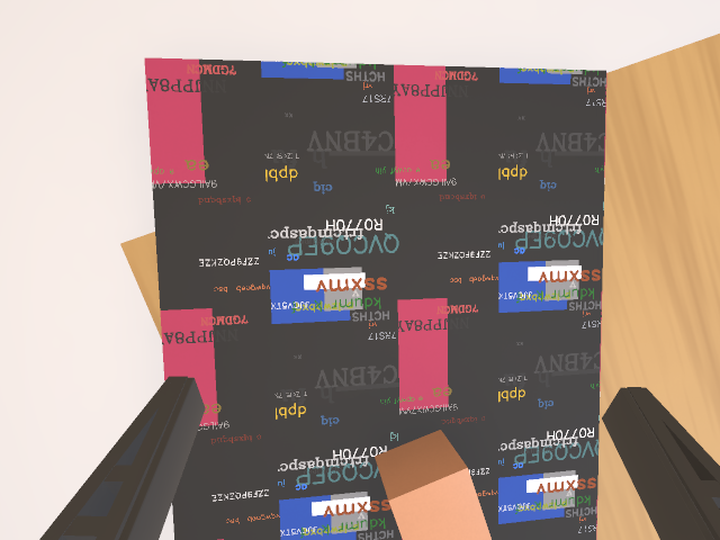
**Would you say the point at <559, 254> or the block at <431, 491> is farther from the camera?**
Given the point at <559, 254> and the block at <431, 491>, the farther one from the lens is the point at <559, 254>.

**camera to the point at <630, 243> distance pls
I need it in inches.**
Along the camera's viewing axis, the point at <630, 243> is 6.4 in out.

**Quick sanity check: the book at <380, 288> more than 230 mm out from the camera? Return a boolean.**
false

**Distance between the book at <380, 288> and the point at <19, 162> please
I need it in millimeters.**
The actual distance between the book at <380, 288> and the point at <19, 162> is close to 121 mm.

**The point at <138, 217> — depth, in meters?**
The camera is separated from the point at <138, 217> by 0.139 m.

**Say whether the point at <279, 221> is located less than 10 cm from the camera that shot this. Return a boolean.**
false

